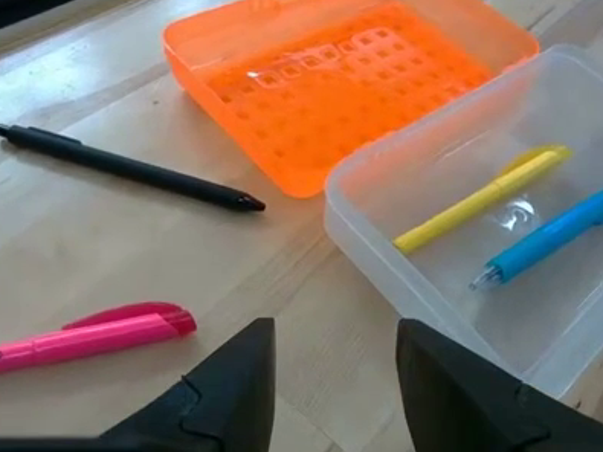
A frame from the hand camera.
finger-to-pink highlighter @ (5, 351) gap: 148 millimetres
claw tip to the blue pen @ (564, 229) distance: 203 millimetres
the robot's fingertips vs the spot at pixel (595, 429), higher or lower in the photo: higher
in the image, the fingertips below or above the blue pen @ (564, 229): below
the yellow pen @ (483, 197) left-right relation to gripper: right
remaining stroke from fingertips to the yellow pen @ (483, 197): 169 millimetres
